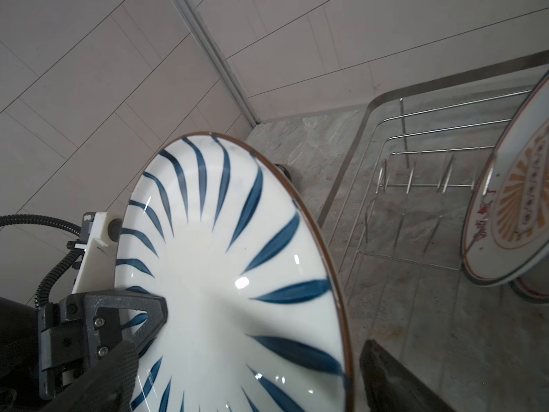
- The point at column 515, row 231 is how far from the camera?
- About 221 mm
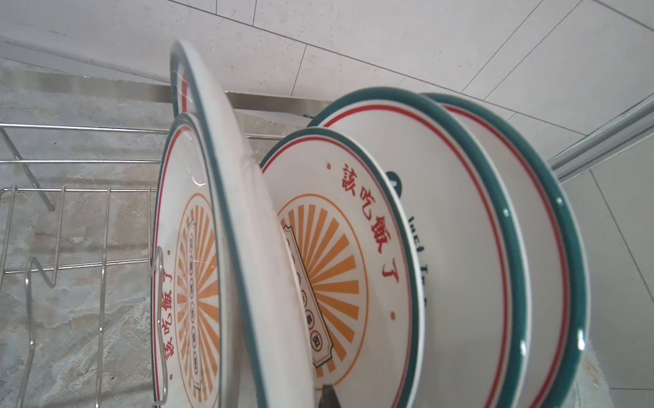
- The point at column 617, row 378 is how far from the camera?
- About 420 mm
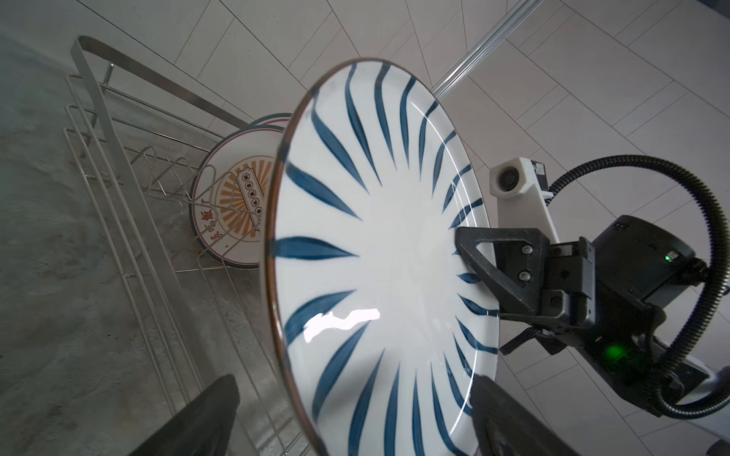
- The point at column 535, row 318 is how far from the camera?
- About 196 mm
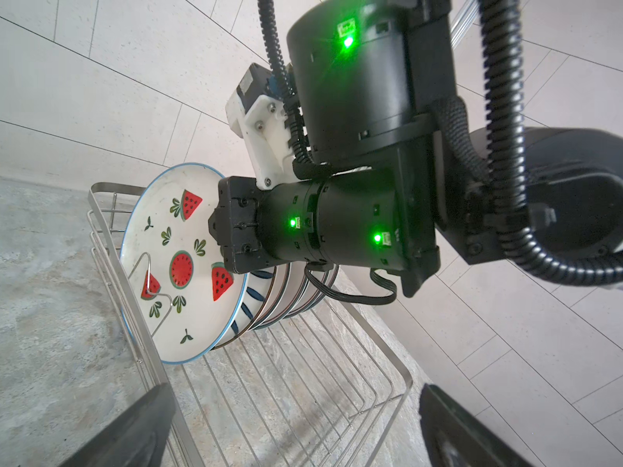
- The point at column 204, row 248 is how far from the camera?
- About 292 mm
